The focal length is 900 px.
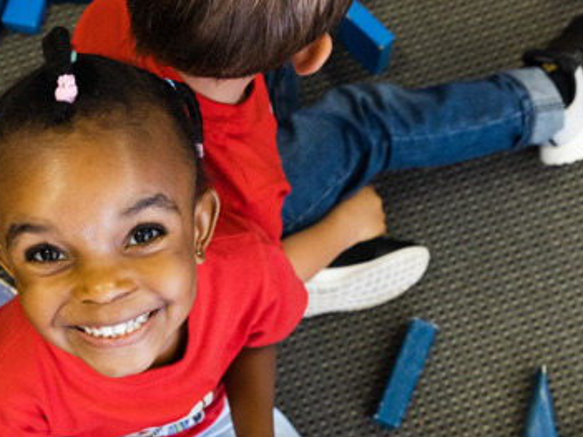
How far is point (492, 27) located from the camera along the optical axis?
1234 millimetres

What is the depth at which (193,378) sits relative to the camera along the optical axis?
0.79 metres

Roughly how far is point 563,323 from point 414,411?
0.71 feet

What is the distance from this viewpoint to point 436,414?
1.10m

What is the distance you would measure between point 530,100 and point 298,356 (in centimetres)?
42

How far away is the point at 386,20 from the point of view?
1.23 m

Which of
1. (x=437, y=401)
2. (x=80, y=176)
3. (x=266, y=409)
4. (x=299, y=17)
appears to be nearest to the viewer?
(x=80, y=176)

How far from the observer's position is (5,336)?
2.46 feet

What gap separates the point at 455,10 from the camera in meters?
1.24

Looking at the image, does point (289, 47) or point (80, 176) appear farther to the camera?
point (289, 47)

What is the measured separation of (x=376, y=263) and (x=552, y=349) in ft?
0.82

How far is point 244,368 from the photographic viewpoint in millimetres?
895

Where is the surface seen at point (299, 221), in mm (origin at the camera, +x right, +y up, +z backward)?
(9, -4, -1049)

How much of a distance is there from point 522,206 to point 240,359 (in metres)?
0.47

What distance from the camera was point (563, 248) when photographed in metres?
1.16

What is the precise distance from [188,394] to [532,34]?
2.35ft

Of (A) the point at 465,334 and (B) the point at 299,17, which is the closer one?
(B) the point at 299,17

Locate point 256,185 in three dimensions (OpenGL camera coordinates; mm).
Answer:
(-34, 31, -850)

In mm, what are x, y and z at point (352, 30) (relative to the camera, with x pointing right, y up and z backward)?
(76, 236, -1160)

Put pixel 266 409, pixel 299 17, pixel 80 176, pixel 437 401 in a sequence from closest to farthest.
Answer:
1. pixel 80 176
2. pixel 299 17
3. pixel 266 409
4. pixel 437 401

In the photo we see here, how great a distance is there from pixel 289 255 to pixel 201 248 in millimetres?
322

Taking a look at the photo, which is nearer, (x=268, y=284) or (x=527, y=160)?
(x=268, y=284)

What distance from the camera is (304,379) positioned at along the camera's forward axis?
111 cm
